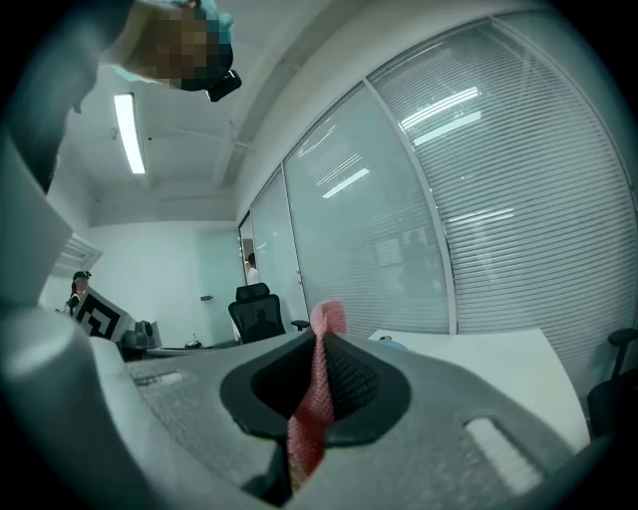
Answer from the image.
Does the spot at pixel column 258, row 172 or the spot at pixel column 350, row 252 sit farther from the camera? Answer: the spot at pixel column 258, row 172
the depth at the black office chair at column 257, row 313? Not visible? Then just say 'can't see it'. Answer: 1.44 m
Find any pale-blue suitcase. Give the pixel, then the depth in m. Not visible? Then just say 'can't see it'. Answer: can't see it
